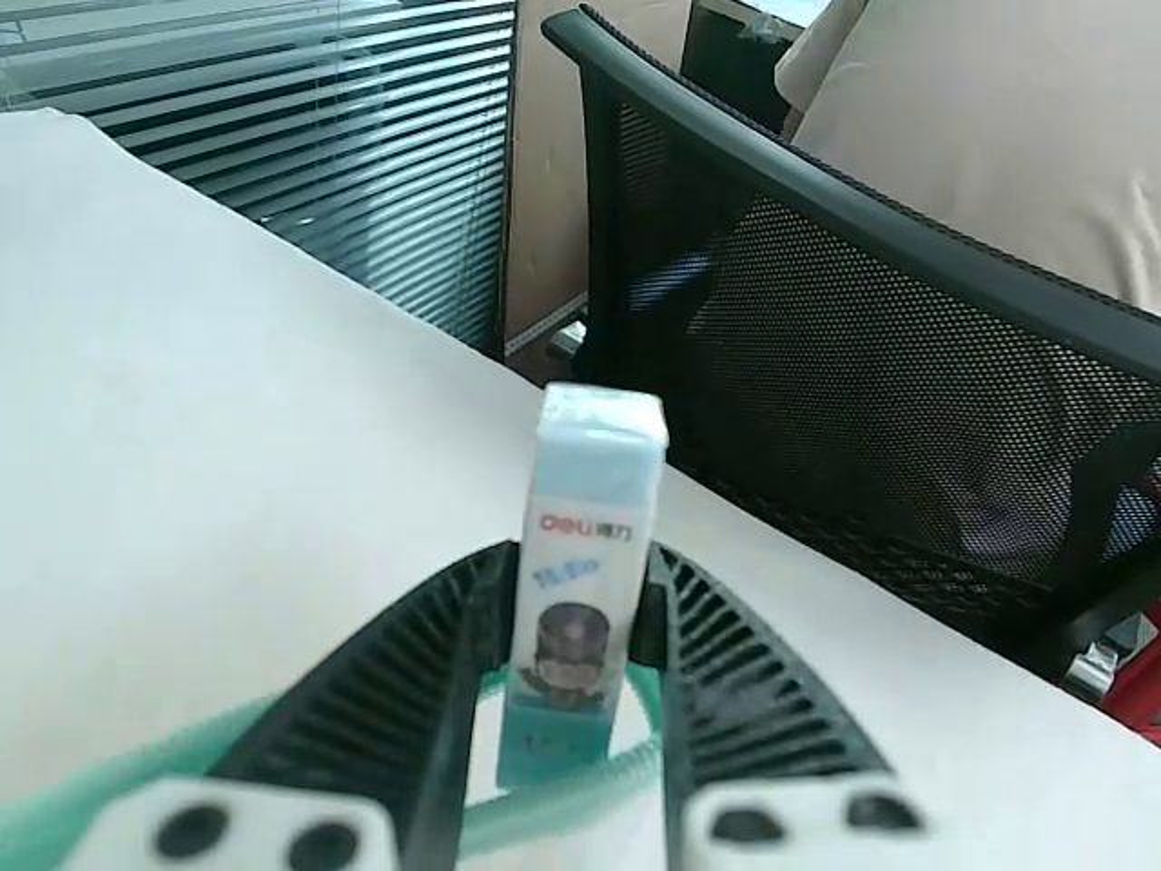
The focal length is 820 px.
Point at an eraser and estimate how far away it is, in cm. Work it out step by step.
Pixel: (566, 724)
Opposite edges: (517, 582), (637, 599)
Size in the image = √((637 - 517)² + (599 - 582)²) = 121 px
Physical size ≈ 1.8 cm
Depth = focal length · physical size / size in the image = 820 · 1.8 / 121 = 12.2 cm
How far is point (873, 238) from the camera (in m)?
0.391
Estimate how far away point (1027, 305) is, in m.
0.371
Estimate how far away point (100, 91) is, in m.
0.693
